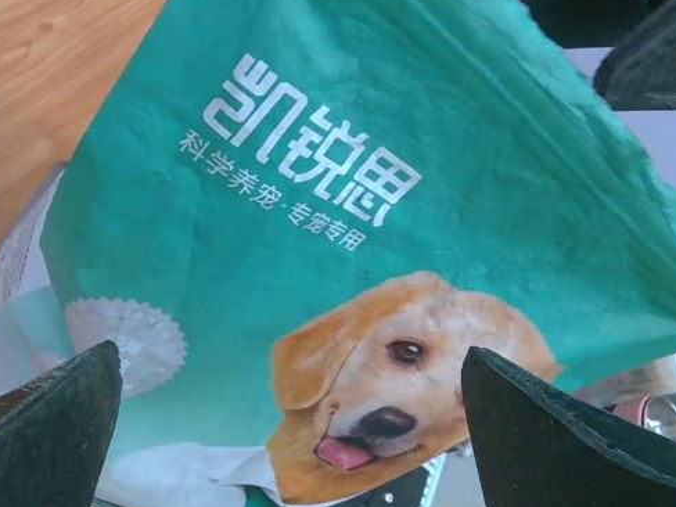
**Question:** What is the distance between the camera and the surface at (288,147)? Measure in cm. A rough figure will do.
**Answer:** 15

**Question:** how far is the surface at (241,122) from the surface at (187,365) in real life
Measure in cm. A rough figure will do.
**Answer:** 9

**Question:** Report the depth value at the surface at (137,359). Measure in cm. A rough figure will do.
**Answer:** 19

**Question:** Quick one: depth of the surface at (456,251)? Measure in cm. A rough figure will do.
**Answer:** 19

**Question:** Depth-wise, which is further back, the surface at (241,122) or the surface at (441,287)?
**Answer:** surface at (441,287)

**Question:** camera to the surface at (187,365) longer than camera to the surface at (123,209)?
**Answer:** Yes

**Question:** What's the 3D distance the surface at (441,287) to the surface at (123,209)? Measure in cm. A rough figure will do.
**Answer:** 10

